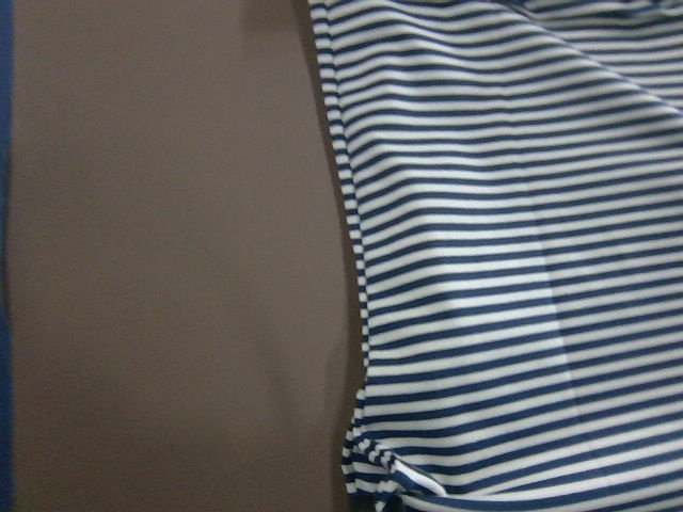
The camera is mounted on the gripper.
**Find the depth of pixel (169, 138).**
approximately 226 mm

**What is the depth value of pixel (663, 481)?**
approximately 200 mm

**How far does the camera sit from pixel (213, 169)?**
approximately 223 mm

**Of the two, pixel (498, 488) and pixel (58, 95), which one is farther back?**
pixel (58, 95)

**Estimate the distance between the camera and pixel (348, 261).**
approximately 214 mm

